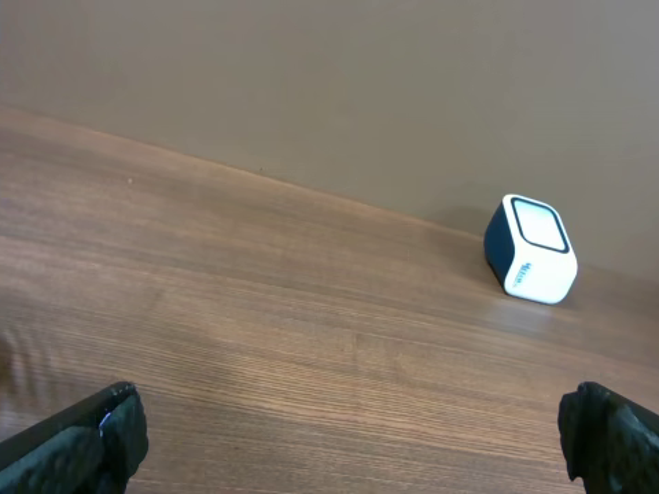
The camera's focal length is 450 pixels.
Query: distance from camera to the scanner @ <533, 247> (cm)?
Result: 51.4 cm
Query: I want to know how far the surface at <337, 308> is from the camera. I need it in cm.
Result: 41.7 cm
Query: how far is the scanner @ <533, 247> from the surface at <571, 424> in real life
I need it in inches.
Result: 18.2 in
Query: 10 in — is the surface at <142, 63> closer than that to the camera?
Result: no
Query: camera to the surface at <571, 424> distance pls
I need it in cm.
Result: 9.4 cm
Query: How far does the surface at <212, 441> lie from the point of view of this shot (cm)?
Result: 27.3 cm
